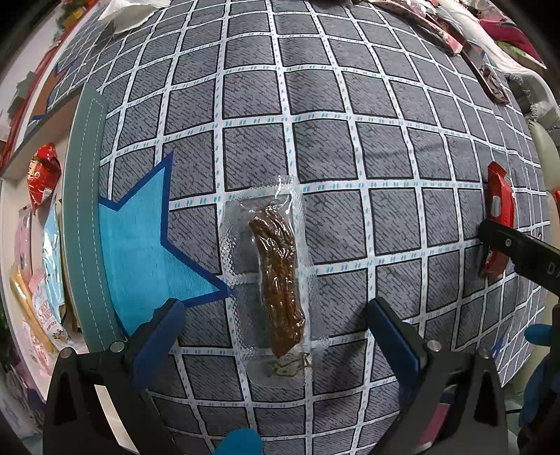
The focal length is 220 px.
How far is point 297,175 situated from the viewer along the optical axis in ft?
0.661

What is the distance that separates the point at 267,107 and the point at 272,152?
5.6 cm

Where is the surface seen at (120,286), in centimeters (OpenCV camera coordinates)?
(-17.8, 5.6, 19.6)

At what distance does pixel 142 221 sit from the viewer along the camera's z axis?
0.197m

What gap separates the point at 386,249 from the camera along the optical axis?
206 mm

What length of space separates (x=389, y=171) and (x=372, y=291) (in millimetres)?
132

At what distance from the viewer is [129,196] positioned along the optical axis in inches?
7.70

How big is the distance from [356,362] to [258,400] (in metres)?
0.125

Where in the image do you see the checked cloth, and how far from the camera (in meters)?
[350,157], 0.205 meters

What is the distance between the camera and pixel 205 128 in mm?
197

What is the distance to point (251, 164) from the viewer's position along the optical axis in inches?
7.94

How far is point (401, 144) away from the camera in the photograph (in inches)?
8.09

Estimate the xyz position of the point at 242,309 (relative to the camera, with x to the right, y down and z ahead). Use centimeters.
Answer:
(-3.3, 7.0, 19.9)

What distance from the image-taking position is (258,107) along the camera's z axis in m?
0.200

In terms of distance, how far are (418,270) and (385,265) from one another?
0.048 metres

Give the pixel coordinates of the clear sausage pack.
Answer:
[276,280]
